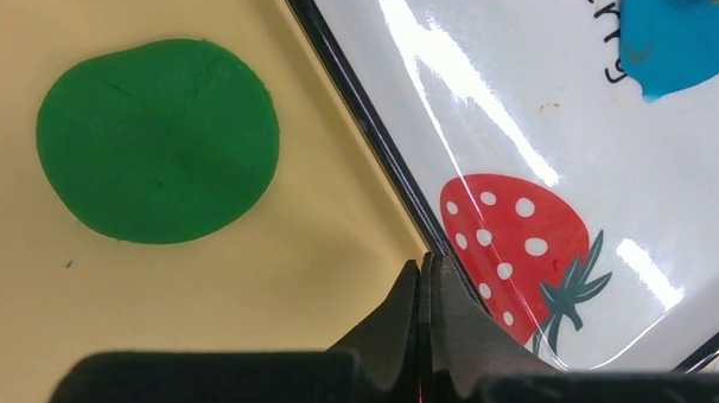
Input: Is the statement 'the green disc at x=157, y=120 is to the left of the gripper, as the camera sees it' false or true?
Output: true
Input: Suppose the image were accidentally flipped left-to-right. On which side of centre would the green disc then be, right or left?
Output: right
